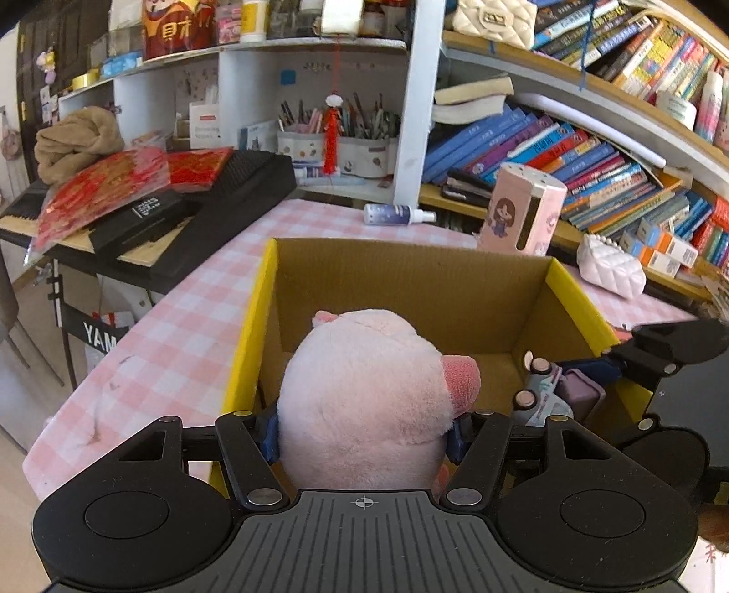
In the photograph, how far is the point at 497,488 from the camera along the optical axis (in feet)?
0.212

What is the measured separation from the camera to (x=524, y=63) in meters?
0.401

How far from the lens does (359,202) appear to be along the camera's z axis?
0.679 metres

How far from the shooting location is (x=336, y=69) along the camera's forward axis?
68.1 centimetres

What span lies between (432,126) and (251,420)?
587 mm

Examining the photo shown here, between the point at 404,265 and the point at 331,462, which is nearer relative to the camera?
the point at 331,462

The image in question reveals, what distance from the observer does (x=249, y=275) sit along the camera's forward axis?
39.8 cm

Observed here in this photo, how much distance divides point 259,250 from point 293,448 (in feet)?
1.269

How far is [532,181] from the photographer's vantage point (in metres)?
0.301

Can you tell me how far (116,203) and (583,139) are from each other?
844 mm

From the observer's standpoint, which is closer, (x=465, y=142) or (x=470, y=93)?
(x=470, y=93)

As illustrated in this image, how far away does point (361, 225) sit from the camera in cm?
53.1

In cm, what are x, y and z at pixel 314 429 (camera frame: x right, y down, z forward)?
(-1.6, 3.6, 9.9)

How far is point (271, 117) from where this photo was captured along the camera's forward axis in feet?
2.405

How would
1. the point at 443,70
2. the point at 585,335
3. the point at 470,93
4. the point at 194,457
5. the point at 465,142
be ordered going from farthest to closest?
the point at 443,70 → the point at 465,142 → the point at 470,93 → the point at 585,335 → the point at 194,457

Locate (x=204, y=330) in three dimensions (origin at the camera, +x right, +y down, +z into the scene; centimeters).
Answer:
(-16.6, 1.9, 31.8)

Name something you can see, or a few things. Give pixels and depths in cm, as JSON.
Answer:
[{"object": "pink plush pig", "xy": [364, 392], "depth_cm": 9.8}, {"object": "pink checked tablecloth", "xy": [182, 297], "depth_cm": 35.5}]

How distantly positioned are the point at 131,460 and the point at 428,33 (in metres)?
0.563
